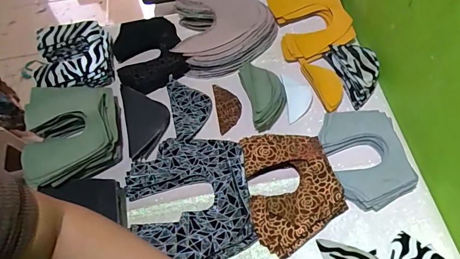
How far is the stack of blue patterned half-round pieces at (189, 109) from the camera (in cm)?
66.8
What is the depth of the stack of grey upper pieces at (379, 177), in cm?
57.8
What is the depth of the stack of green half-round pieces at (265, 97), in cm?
65.3
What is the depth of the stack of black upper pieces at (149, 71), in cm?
73.9
